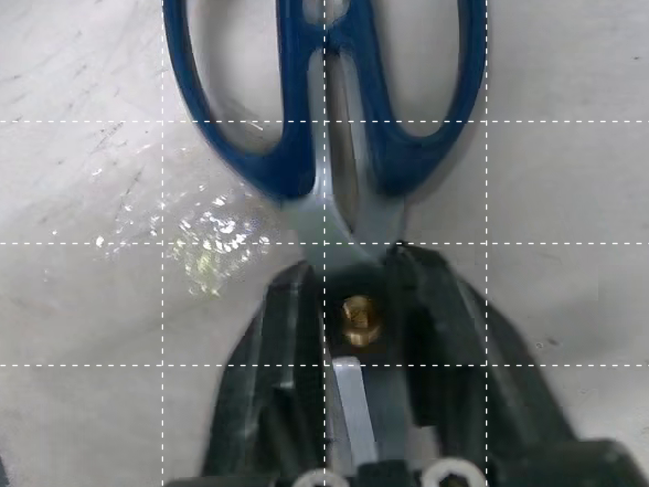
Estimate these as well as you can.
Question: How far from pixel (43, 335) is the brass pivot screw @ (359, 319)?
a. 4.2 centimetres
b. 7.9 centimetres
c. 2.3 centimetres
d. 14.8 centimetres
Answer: b.

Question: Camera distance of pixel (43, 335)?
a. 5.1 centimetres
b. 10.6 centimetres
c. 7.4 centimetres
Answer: b.

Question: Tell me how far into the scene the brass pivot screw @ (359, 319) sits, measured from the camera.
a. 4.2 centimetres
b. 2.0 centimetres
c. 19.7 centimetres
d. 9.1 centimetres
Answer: d.

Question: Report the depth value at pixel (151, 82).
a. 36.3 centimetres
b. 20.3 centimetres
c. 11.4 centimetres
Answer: c.

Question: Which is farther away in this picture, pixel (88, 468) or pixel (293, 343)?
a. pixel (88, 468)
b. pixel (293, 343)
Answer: a.

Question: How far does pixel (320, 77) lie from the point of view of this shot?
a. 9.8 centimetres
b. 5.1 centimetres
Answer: a.

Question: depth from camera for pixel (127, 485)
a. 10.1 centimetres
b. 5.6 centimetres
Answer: a.

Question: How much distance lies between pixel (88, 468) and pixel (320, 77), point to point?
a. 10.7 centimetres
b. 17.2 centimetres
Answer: a.

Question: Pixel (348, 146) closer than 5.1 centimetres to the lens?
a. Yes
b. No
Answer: b.

